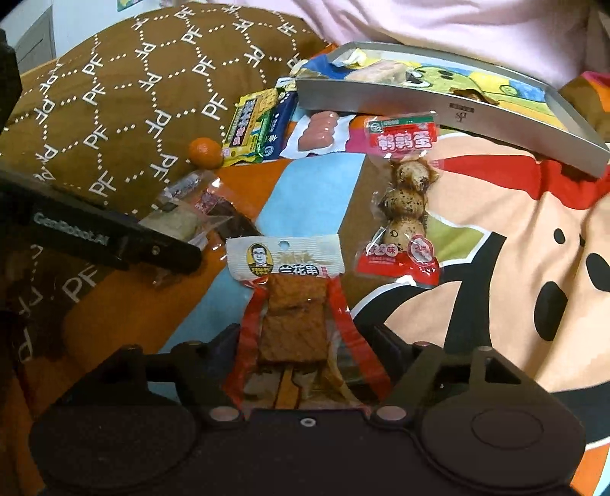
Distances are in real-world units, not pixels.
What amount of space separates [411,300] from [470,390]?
0.381 ft

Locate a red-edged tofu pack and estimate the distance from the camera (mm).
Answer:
(294, 324), 136 mm

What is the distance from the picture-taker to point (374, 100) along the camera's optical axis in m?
0.23

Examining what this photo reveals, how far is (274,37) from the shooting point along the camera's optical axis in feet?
1.03

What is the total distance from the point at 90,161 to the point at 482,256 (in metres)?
0.39

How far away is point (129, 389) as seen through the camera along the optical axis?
56 mm

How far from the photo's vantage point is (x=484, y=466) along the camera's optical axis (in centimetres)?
3.4

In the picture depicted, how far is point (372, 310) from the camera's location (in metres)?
0.17

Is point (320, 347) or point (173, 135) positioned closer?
point (320, 347)

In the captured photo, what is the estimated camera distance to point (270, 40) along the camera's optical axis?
1.015 ft

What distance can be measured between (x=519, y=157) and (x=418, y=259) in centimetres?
15.8

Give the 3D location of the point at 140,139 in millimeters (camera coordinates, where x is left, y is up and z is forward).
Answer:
(189, 140, 260)

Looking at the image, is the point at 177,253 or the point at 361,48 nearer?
the point at 177,253

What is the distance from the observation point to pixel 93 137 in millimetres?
235

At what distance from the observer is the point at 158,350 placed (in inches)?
5.69

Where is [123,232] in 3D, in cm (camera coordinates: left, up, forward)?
(7.5, 1.3, 9.8)

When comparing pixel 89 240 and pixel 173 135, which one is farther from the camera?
pixel 173 135

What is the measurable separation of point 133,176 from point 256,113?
14.8 centimetres
